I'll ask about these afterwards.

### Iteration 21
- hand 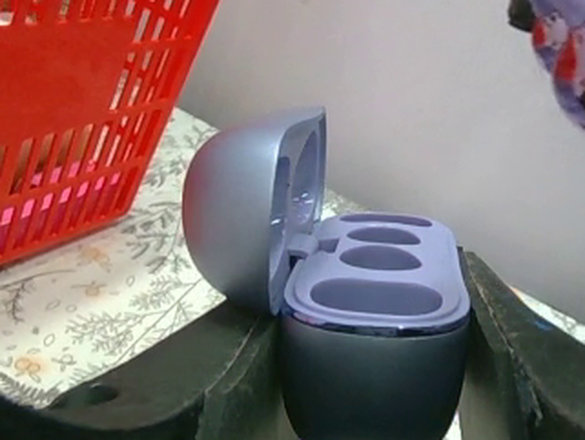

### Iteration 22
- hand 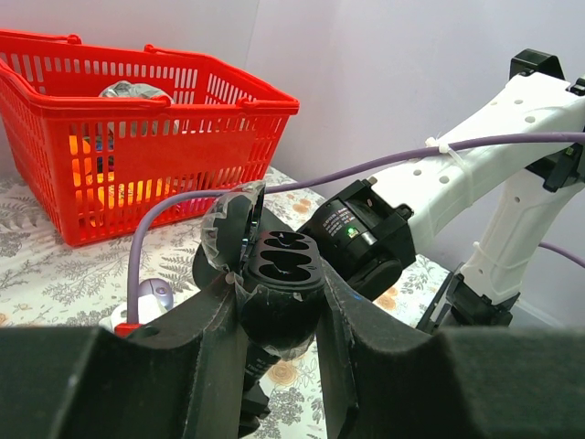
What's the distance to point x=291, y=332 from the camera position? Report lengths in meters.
0.095 metres, roughly.
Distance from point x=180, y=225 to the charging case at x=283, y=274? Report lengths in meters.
Straight line: 0.595 metres.
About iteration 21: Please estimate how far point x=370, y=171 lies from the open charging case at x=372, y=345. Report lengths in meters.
That's roughly 0.667 metres.
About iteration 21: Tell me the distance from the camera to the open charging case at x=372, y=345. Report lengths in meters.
The camera is 0.093 metres from the open charging case at x=372, y=345.
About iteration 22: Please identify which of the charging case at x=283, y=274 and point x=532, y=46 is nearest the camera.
The charging case at x=283, y=274 is closest.
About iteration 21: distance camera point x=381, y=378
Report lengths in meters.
Approximately 0.094 metres.
